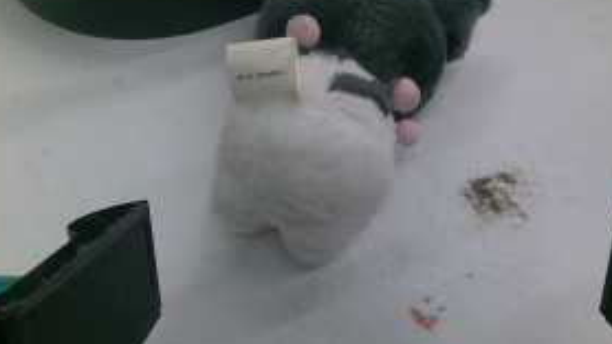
Along the viewing direction, how far away is the grey plush @ (395, 25)? (Unit: cm) No need to be exact.
=> 14
From this vantage point, how far off is the plush toy @ (304, 164)? (Unit: cm) No need to be exact.
=> 11
